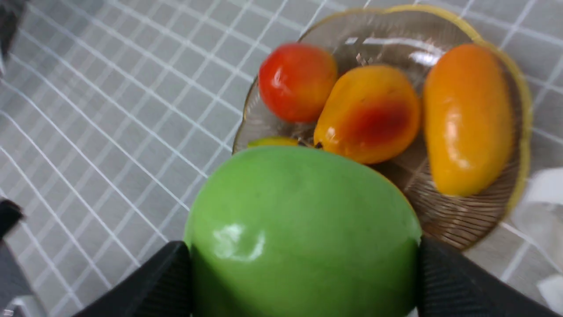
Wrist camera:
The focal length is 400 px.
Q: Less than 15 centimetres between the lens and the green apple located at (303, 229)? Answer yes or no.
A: Yes.
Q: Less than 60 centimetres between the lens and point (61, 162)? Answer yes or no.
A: Yes.
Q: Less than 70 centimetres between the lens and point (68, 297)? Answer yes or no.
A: Yes.
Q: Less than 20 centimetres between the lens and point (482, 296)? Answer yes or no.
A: Yes.
